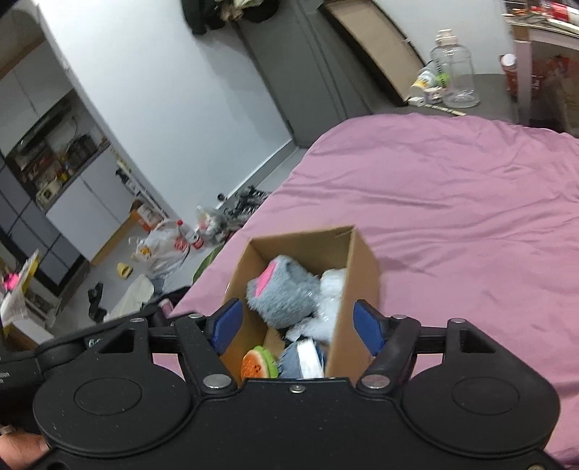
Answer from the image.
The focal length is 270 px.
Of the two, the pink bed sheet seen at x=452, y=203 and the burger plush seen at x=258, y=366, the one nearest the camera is the burger plush.
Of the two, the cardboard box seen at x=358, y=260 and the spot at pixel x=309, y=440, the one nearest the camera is the spot at pixel x=309, y=440.
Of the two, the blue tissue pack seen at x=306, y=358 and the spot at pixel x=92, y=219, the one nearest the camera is the blue tissue pack seen at x=306, y=358.
